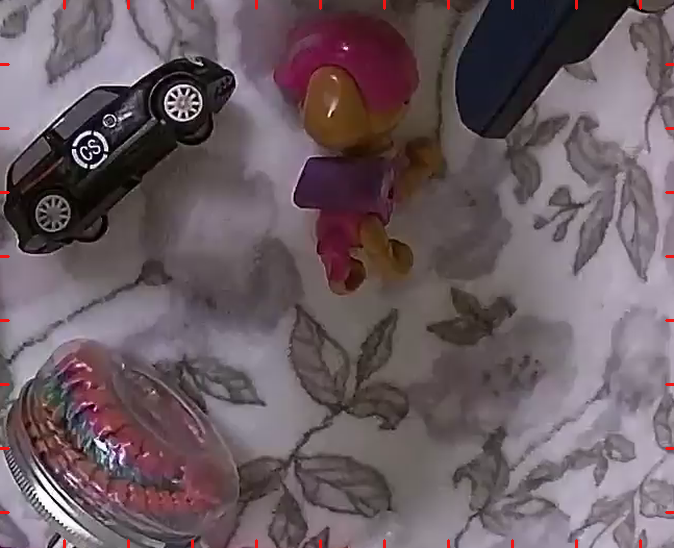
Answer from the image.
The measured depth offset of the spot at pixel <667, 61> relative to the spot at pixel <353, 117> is 0.08 m.
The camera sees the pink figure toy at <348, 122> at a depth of 0.17 m.
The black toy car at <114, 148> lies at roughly 0.16 m from the camera.
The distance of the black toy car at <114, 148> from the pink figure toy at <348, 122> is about 0.06 m.
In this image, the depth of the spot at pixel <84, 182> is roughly 0.15 m.
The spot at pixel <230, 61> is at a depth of 0.19 m.
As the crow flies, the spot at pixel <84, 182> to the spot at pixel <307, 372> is 0.11 m.
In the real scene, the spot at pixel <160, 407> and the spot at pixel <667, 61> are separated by 0.25 m, point to point.
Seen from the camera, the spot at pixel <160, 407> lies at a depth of 0.18 m.
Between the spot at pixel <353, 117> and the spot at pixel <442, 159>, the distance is 0.06 m.
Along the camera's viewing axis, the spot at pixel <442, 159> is 0.22 m out.
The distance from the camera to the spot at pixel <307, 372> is 0.23 m.
